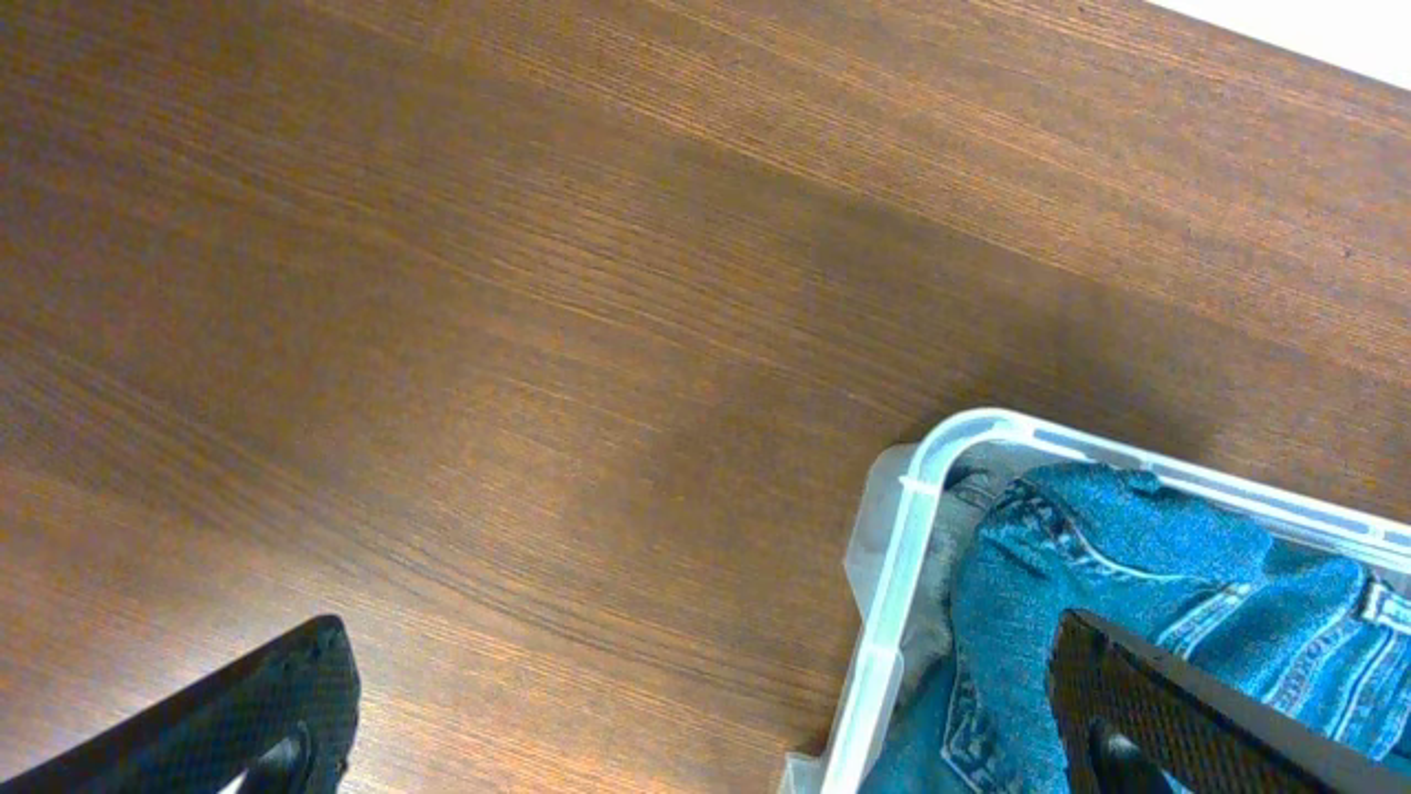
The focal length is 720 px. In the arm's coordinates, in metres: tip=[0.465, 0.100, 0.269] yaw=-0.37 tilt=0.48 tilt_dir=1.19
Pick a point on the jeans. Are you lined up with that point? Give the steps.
Jeans: pixel (1099, 541)
Spot straight below the gripper: (701, 476)
Gap right in the picture ≈ 0.132 m
Gap up in the picture ≈ -0.009 m
Picture right, in the arm's axes = (cos(yaw), sin(yaw)) = (cos(-0.37), sin(-0.37)) = (0.932, -0.362)
Picture up, in the arm's axes = (-sin(yaw), cos(yaw)) = (0.362, 0.932)
Move = gap right * picture right + gap up * picture up = 0.132 * (0.932, -0.362) + (-0.009) * (0.362, 0.932) = (0.120, -0.056) m
Goal = tip + move = (0.465, 0.100) + (0.120, -0.056) = (0.585, 0.044) m
Length of the move = sqrt(0.120^2 + (-0.056)^2) = 0.132 m
Lined up (within 0.02 m)? 0.132 >= 0.02, so no
